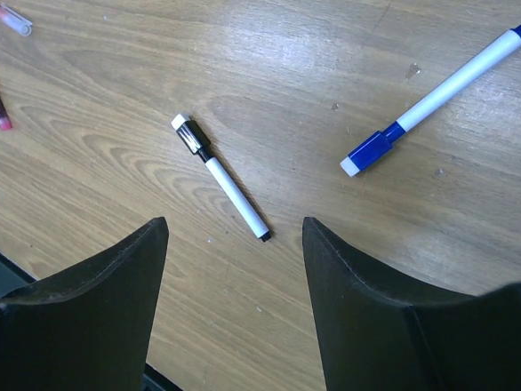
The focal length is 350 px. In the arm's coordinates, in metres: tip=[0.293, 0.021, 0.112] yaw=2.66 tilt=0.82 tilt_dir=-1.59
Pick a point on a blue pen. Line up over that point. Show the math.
Blue pen: at (379, 144)
Where the gripper would land: (301, 188)
Error right in the image ≈ 0.050 m
Error up in the image ≈ 0.030 m
Image right, in the arm's axes = (cos(yaw), sin(yaw)) = (cos(2.66), sin(2.66)) = (-0.886, 0.463)
Image up, in the arm's axes = (-sin(yaw), cos(yaw)) = (-0.463, -0.886)
Move = error right * image right + error up * image up = 0.050 * (-0.886, 0.463) + 0.030 * (-0.463, -0.886) = (-0.058, -0.003) m
Goal = tip + move = (0.293, 0.021) + (-0.058, -0.003) = (0.235, 0.018) m
Distance to move = sqrt((-0.058)^2 + (-0.003)^2) = 0.058 m
Lined up already (within 0.02 m)? 0.058 >= 0.02, so no
